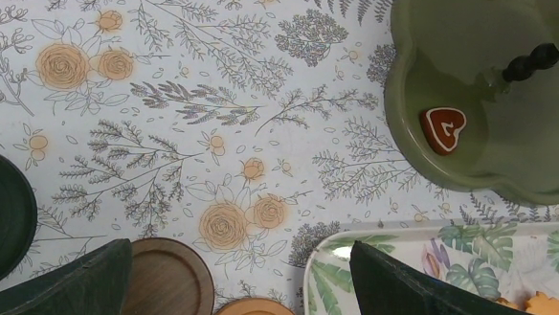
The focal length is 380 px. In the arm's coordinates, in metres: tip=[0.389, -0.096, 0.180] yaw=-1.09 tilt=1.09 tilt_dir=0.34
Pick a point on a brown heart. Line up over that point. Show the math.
Brown heart: pixel (442, 124)
Spot straight below the gripper: (195, 265)
Gap right in the picture ≈ 0.230 m
Gap up in the picture ≈ 0.134 m
Picture right, in the arm's axes = (cos(yaw), sin(yaw)) = (cos(-1.09), sin(-1.09)) = (0.462, -0.887)
Picture up, in the arm's axes = (-sin(yaw), cos(yaw)) = (0.887, 0.462)
Move = gap right * picture right + gap up * picture up = 0.230 * (0.462, -0.887) + 0.134 * (0.887, 0.462) = (0.225, -0.142) m
Target = tip + move = (0.389, -0.096) + (0.225, -0.142) = (0.614, -0.238) m
Length of the move = sqrt(0.225^2 + (-0.142)^2) = 0.266 m
Lined up before moving (within 0.02 m)? 0.266 >= 0.02, so no
